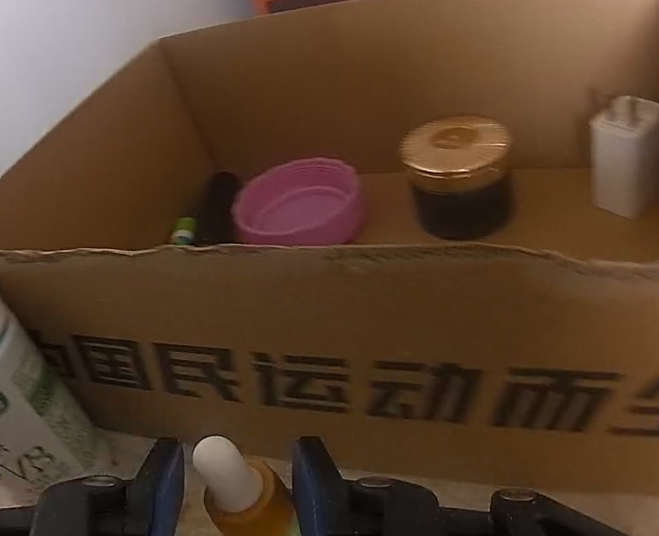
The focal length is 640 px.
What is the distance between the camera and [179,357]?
0.214 metres

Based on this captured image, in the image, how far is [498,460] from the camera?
203mm

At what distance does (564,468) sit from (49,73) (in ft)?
3.366

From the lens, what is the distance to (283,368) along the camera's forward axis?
20.1 cm

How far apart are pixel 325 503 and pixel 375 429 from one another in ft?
0.384

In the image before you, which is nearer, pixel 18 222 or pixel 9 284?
pixel 9 284

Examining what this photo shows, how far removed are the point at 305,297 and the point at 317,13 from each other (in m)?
0.217

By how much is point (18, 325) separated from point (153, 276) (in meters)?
0.073

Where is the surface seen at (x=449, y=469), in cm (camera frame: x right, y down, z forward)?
(4.3, 6.9, 21.6)

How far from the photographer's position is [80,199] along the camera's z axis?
1.017 feet

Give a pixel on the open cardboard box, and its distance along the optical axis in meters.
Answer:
[417,391], 0.189 meters

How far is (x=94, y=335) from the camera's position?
22.1 cm

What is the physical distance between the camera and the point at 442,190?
12.18 inches

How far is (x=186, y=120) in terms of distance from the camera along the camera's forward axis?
1.294ft

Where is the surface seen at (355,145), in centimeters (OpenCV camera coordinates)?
(1.6, -7.3, 38.4)

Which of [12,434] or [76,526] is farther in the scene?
[12,434]

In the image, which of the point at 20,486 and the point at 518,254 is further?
the point at 20,486

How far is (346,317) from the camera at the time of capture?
0.573 feet
